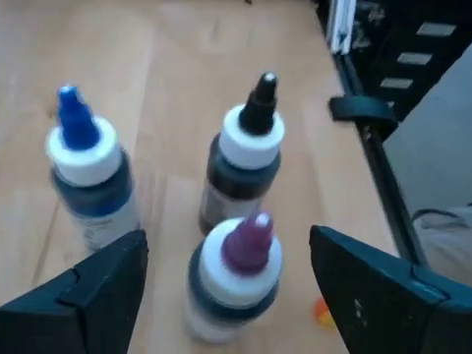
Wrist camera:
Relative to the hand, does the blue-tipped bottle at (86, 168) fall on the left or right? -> left
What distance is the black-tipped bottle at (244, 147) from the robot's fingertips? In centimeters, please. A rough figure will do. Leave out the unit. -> 4
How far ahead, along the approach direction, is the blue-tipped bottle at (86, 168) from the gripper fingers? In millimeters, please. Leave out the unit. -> 19
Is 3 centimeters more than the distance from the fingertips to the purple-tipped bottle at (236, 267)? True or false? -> true
